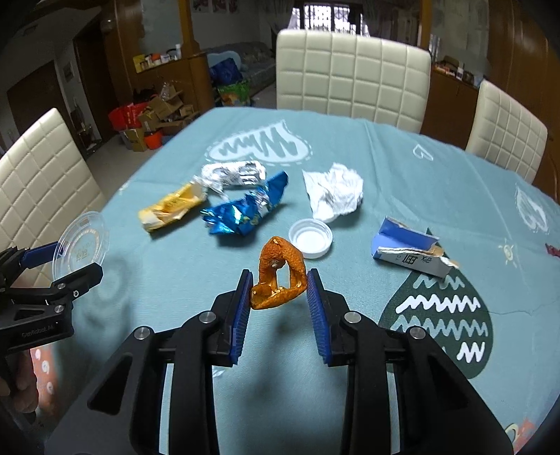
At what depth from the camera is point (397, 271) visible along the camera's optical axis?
0.603 ft

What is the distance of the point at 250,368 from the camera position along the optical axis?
138mm

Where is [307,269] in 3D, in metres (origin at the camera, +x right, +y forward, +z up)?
(0.025, 0.191, -0.037)

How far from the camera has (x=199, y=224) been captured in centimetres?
23.0

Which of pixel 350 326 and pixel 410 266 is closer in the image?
pixel 350 326

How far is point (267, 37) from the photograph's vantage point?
3.932 m

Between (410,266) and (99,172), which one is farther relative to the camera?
(99,172)

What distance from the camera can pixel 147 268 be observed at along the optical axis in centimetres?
19.4

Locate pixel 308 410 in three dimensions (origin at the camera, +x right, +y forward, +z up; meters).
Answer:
(0.021, 0.115, -0.132)

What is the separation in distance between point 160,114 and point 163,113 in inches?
2.10

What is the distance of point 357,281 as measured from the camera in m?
0.181

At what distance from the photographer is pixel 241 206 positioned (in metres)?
0.204

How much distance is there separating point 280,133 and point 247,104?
7.770 ft

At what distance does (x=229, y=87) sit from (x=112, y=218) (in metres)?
2.415

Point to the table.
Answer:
(350, 147)

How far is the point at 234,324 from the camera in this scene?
0.244 feet

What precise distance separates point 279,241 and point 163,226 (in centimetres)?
17.2
